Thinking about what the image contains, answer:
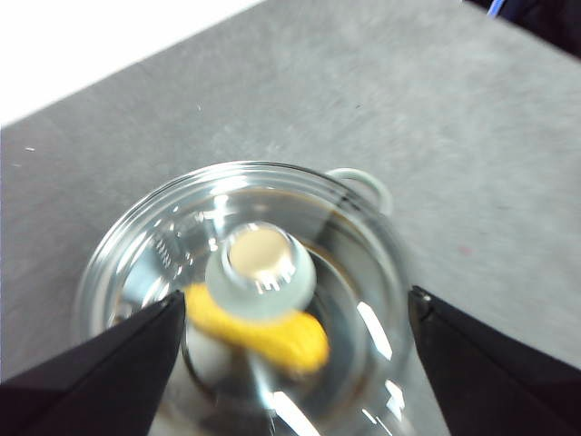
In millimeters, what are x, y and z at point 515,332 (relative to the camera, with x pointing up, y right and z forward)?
(-123, 235, 446)

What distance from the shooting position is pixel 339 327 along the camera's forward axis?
1.282ft

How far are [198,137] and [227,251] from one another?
35.1 centimetres

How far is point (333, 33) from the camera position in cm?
72.7

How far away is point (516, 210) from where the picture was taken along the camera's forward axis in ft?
1.76

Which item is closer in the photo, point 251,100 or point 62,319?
point 62,319

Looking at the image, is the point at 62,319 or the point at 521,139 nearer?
the point at 62,319

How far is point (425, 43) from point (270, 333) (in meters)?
0.62

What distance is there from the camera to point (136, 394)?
0.10 m

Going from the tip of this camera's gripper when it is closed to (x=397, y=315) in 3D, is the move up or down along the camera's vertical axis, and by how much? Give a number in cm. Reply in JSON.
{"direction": "down", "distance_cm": 4.7}

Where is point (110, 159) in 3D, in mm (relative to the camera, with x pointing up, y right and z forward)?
(77, -244, 541)

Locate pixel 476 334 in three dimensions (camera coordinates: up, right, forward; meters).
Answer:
(-0.027, 0.042, 0.097)

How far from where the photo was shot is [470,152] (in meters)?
0.59

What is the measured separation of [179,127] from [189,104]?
0.05 meters

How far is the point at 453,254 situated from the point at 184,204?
0.32 metres

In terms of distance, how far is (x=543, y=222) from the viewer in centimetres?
52.7

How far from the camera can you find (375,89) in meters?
0.65

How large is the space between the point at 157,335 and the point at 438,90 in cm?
65.4

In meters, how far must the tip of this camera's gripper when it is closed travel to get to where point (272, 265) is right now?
0.12

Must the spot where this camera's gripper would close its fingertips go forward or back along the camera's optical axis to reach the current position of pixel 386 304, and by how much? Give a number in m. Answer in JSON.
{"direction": "forward", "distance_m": 0.195}

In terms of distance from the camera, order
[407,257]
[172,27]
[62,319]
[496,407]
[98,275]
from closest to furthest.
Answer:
[496,407] < [98,275] < [407,257] < [62,319] < [172,27]

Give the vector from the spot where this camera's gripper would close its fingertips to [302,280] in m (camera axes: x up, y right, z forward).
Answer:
(-0.015, 0.004, 0.145)

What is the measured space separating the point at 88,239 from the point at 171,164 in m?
0.14

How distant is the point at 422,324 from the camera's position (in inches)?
4.67

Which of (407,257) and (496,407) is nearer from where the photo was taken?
(496,407)

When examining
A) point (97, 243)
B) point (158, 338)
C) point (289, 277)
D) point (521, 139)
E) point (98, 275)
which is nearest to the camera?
point (158, 338)

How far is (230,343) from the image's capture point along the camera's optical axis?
0.35 metres
